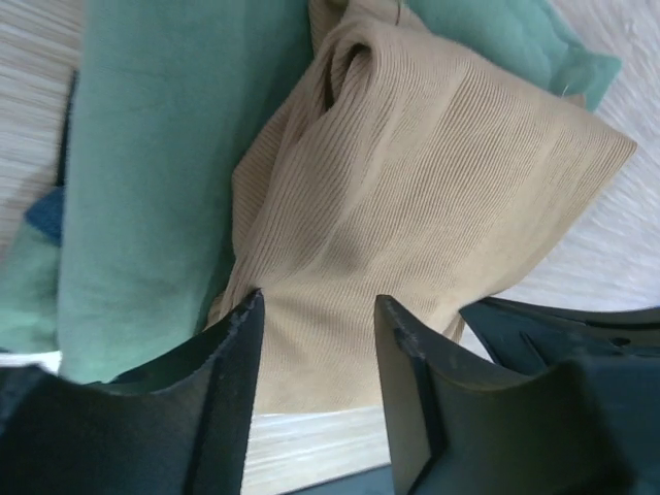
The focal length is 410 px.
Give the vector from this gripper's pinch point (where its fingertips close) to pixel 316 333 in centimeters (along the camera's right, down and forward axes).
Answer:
(-0.3, 1.6, 1.7)

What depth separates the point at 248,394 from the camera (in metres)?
0.114

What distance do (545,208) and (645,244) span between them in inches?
15.19

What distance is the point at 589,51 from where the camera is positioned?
0.210 m

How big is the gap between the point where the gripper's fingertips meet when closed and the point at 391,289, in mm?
35

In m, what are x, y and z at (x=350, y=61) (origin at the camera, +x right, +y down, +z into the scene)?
(0.005, -0.048, 0.102)

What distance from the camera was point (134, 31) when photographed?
12.1cm

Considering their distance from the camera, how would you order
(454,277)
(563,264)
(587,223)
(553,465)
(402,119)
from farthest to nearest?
(563,264) > (587,223) > (454,277) > (402,119) > (553,465)

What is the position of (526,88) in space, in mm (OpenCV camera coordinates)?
(66, -54, 135)

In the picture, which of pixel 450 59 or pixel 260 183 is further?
pixel 260 183

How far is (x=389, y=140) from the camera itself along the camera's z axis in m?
0.115

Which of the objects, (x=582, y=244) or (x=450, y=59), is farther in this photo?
(x=582, y=244)

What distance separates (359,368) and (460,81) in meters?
0.129

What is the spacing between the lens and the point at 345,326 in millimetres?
169

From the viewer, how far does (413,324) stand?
4.28 inches

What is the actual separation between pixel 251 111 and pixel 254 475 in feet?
1.018

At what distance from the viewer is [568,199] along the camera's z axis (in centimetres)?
18.2

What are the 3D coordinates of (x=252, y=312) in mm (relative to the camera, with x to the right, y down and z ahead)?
(-24, 19, 121)

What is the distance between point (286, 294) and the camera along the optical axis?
149 millimetres

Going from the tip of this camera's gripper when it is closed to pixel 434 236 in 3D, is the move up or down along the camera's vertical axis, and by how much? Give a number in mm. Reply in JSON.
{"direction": "up", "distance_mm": 23}

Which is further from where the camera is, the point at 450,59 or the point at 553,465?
the point at 450,59

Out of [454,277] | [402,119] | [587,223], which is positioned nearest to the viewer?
[402,119]

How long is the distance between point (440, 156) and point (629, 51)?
207 mm

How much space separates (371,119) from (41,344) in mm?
150

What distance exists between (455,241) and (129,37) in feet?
0.438

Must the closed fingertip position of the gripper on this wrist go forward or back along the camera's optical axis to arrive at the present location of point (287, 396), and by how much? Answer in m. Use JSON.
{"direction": "forward", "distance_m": 0.037}

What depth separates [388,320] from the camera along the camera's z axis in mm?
118
